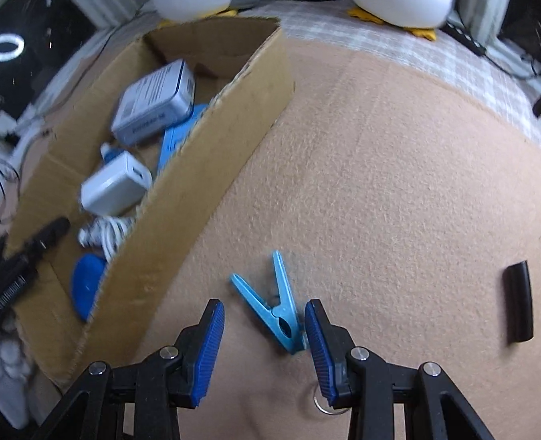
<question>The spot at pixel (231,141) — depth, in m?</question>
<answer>0.128 meters</answer>
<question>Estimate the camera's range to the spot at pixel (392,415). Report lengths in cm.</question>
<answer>4.3 centimeters</answer>
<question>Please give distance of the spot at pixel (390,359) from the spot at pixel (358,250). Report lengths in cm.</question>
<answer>6.6 centimeters</answer>
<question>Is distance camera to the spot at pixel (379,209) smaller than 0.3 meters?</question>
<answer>yep</answer>
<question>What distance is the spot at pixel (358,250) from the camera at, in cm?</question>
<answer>13.3 centimeters</answer>
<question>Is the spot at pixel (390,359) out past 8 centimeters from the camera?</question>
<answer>yep</answer>
